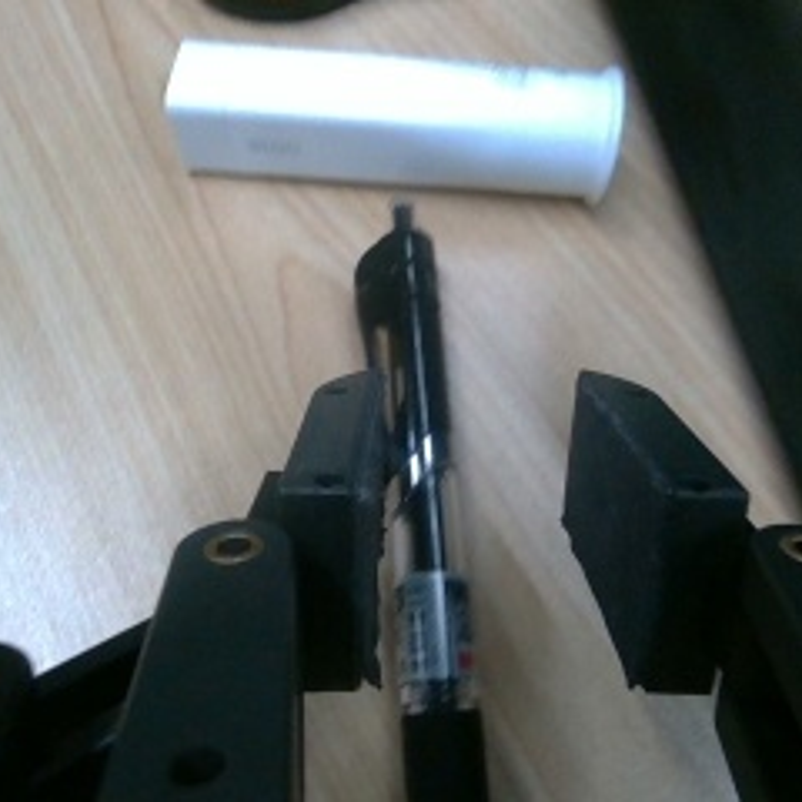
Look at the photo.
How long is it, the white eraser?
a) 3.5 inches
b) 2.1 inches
a)
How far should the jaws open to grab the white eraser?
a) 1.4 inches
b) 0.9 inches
b)
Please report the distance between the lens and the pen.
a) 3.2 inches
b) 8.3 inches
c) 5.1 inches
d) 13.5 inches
c)
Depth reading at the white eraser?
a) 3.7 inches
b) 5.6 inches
b)
